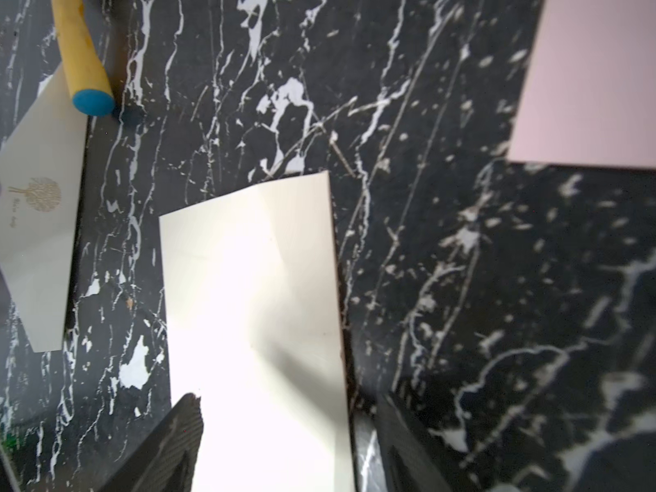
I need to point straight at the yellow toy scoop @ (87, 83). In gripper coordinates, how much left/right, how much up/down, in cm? Left: 13.4 centimeters, up: 9.8 centimeters
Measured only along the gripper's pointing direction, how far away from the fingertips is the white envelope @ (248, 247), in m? 0.055 meters
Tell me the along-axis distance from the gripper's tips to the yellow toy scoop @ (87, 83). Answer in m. 0.142 meters
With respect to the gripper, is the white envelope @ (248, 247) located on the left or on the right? Left
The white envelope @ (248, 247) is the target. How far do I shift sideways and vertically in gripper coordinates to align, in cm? Left: 2.1 centimeters, up: 3.0 centimeters
